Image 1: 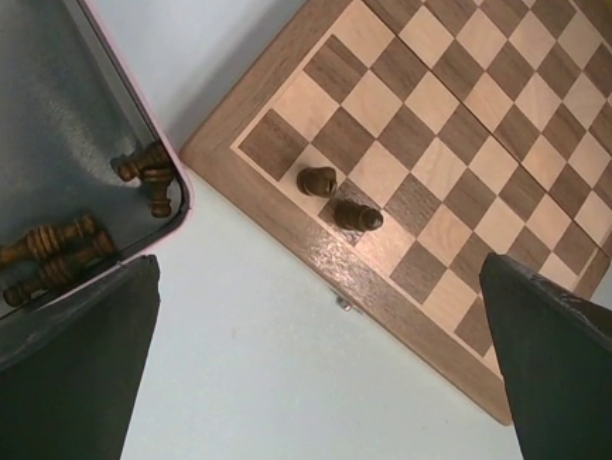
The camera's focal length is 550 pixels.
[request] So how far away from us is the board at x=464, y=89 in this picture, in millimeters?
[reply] 348 mm
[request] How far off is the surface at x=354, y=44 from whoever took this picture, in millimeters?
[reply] 321 mm
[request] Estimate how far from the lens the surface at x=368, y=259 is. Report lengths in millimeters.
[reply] 336 mm
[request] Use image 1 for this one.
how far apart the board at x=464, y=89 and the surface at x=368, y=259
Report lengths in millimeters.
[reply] 126 mm
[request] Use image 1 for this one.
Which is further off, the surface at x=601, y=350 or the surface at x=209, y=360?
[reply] the surface at x=209, y=360
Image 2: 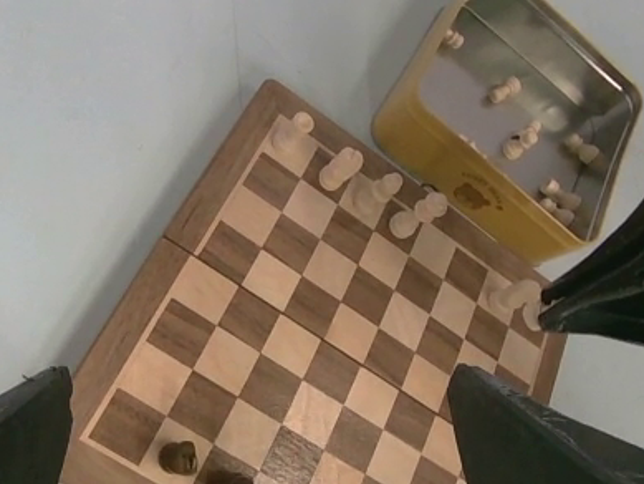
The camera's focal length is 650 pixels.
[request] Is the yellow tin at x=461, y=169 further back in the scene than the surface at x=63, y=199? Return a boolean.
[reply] true
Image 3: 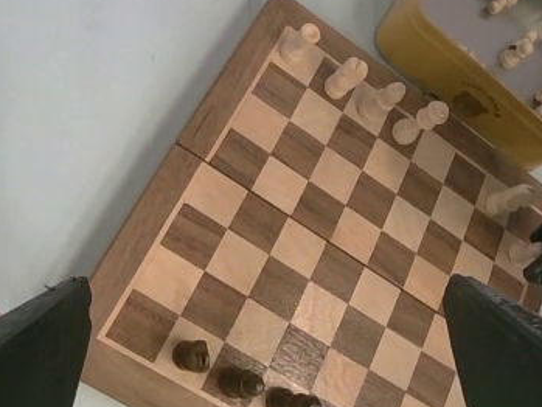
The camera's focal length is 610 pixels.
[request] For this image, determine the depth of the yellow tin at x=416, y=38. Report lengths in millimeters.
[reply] 441 mm
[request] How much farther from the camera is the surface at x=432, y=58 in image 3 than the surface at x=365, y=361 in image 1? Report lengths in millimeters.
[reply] 81 mm
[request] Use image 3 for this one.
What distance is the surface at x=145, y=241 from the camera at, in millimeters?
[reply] 345 mm
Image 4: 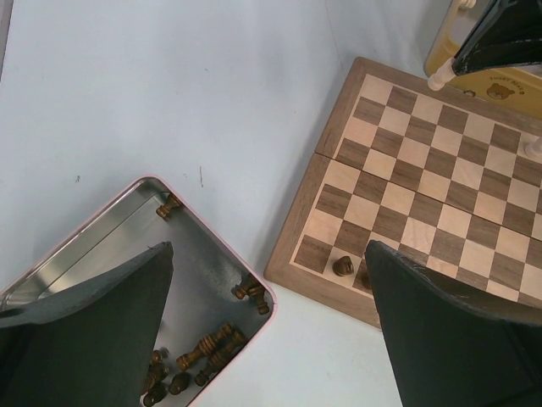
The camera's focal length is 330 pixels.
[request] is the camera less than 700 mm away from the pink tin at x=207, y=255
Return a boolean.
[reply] true
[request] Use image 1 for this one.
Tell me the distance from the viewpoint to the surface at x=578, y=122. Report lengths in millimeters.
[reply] 380 mm
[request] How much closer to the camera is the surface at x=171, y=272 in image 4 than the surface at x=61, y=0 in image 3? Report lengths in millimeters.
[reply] 237 mm
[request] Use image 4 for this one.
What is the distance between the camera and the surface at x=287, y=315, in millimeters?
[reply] 330 mm
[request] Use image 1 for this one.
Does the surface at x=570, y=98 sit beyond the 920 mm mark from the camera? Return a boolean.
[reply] false
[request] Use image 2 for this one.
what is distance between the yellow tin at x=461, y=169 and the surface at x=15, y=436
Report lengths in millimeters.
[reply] 408 mm
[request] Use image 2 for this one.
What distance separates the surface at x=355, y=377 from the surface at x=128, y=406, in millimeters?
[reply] 140 mm
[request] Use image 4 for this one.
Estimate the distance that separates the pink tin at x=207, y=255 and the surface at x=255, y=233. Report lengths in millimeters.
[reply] 54 mm
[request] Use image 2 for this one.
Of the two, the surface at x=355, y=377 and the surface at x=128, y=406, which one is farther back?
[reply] the surface at x=355, y=377
